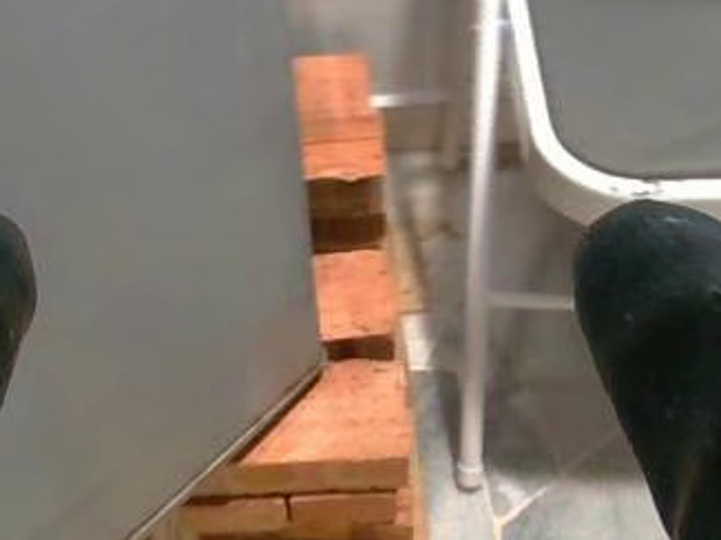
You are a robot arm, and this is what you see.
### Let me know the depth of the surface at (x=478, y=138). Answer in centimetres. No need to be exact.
75 centimetres

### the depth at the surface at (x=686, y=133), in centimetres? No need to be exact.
58 centimetres

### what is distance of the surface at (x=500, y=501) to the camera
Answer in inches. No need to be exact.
34 inches

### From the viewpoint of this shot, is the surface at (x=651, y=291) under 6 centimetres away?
no

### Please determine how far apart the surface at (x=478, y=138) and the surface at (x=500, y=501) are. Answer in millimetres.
337 millimetres

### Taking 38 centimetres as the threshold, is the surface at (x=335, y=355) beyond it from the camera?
yes

